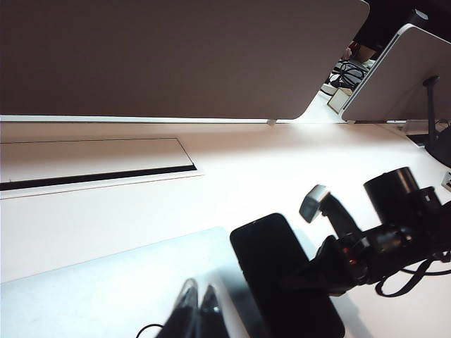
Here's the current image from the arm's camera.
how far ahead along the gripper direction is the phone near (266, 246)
246 mm
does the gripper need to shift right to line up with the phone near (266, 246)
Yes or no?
yes
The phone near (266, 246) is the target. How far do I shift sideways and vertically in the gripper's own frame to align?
right by 52 mm / down by 205 mm
